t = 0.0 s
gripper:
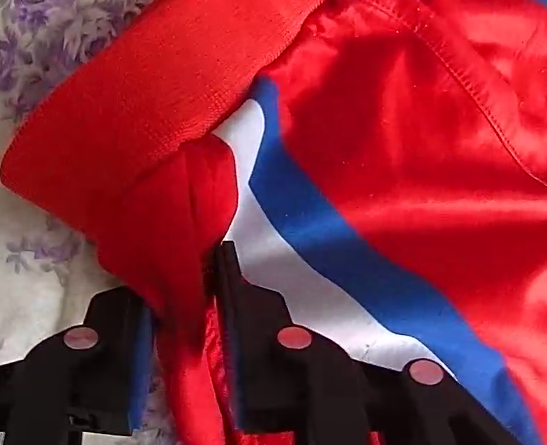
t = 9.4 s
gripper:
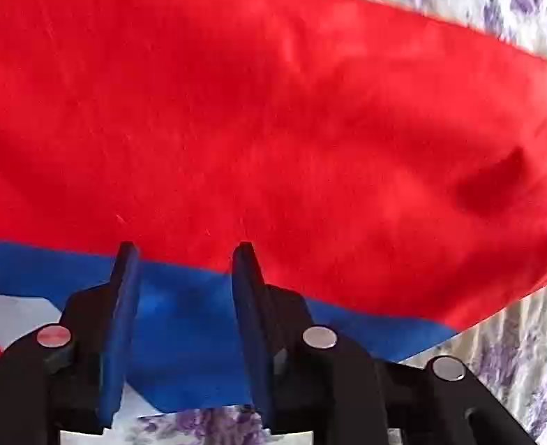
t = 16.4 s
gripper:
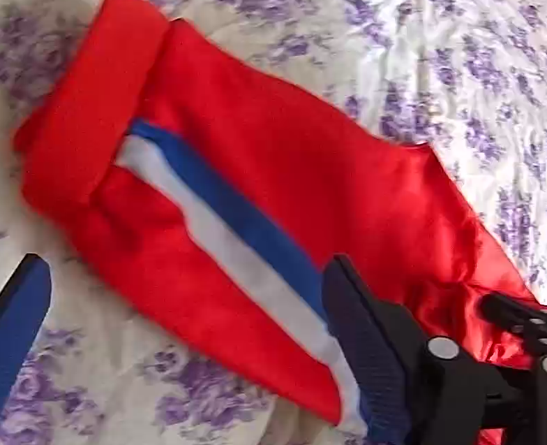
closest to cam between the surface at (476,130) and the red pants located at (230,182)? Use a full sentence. Looking at the surface at (476,130) and the red pants located at (230,182), the camera sits closer to the red pants located at (230,182).
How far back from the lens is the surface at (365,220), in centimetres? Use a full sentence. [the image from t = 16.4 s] The distance from the camera to the surface at (365,220) is 24.5 cm.
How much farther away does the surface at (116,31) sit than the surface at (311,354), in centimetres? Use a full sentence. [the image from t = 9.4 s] The depth gap between the surface at (311,354) and the farther surface at (116,31) is 6.2 cm.
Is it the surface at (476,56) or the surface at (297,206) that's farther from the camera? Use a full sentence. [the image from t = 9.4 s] Comparing the surface at (476,56) with the surface at (297,206), the object at greater depth is the surface at (476,56).
